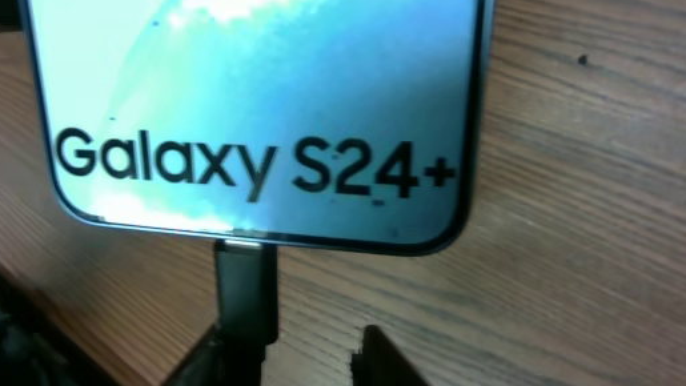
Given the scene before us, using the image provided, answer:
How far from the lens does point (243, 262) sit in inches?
2.97

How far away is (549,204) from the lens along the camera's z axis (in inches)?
8.46

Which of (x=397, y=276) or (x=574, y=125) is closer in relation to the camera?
(x=574, y=125)

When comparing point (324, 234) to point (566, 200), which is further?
point (566, 200)

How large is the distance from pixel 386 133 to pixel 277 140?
16mm

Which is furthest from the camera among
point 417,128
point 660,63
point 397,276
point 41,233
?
point 41,233

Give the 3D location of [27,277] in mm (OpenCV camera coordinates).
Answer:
(-297, 80, 381)

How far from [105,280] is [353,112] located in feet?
1.141

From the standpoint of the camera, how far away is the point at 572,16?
0.208 m

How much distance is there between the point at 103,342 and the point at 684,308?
0.381 meters

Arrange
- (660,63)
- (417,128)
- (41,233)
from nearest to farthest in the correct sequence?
1. (417,128)
2. (660,63)
3. (41,233)

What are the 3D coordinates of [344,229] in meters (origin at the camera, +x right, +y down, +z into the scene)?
(0.000, 0.006, 0.068)

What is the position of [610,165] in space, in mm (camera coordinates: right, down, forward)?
(120, -12, 205)

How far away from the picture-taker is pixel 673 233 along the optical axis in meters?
0.197

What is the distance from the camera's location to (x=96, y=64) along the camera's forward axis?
0.065 m

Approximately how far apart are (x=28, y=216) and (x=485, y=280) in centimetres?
39.5

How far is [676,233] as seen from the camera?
0.646ft

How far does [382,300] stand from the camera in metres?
0.248

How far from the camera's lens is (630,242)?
20.3cm

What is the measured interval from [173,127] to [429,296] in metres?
0.198

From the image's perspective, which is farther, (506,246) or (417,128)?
(506,246)

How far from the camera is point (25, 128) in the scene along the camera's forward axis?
37.4 centimetres

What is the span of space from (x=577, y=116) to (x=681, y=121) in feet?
0.125
